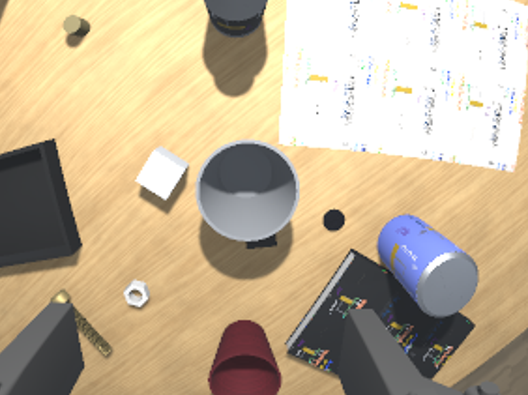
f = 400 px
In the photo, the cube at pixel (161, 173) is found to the left of the gripper.
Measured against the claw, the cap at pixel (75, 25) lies left.
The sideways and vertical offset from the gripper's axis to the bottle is 0.7 cm to the right and 14.6 cm up.
